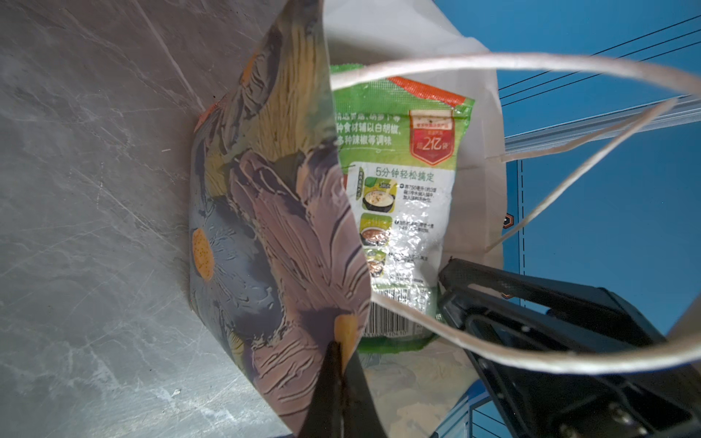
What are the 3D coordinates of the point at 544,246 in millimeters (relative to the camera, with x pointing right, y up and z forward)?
(622, -90, 762)

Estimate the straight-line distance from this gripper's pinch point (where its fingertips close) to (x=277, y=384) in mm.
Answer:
50

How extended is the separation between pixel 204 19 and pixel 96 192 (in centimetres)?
21.6

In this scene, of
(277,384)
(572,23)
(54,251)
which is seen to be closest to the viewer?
(277,384)

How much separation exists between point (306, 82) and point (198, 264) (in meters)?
0.201

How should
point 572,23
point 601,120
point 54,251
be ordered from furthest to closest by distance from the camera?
point 601,120 > point 572,23 > point 54,251

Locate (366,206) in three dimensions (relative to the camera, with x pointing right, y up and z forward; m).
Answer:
(0.012, 0.005, 0.137)

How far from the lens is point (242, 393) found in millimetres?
302

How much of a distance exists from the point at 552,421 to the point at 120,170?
355 mm

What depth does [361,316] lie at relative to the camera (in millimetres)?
80

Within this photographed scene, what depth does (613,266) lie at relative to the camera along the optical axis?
641mm

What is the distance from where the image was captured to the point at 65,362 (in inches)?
8.13

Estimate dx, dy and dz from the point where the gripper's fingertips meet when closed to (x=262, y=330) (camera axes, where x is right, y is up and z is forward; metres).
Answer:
(-0.044, -0.007, 0.037)

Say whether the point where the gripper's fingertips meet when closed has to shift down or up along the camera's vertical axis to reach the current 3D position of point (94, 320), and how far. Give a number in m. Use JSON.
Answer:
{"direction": "down", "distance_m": 0.038}

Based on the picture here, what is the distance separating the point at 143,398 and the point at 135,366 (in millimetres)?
32

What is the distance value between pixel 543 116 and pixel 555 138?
0.091 m

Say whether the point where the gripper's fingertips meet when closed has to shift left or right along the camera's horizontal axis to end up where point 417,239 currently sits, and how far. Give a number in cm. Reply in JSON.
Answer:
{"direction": "right", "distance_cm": 4.3}

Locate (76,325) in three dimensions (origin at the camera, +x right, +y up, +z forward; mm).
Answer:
(-232, -89, 212)

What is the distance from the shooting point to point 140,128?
0.245 meters

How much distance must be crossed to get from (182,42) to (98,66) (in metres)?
0.084

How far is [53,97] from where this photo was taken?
0.680ft

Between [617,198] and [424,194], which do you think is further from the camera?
[617,198]

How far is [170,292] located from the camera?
0.256 m

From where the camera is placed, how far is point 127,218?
9.30 inches

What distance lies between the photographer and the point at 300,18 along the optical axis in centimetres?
7.7

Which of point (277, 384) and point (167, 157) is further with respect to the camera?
point (167, 157)

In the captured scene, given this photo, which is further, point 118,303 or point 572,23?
point 572,23
